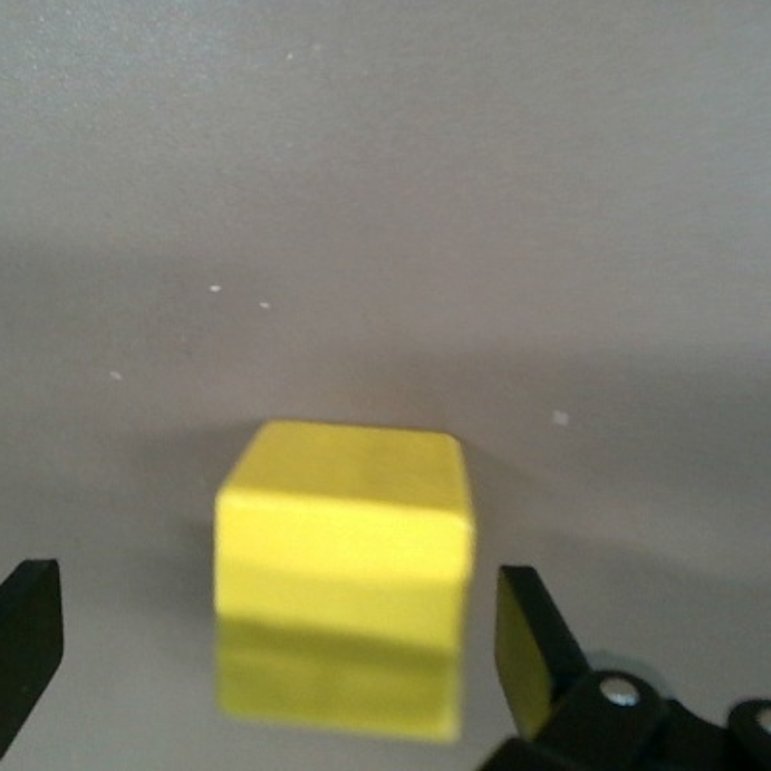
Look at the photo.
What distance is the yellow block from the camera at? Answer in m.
Around 0.141 m.
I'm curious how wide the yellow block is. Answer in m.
Around 0.049 m.
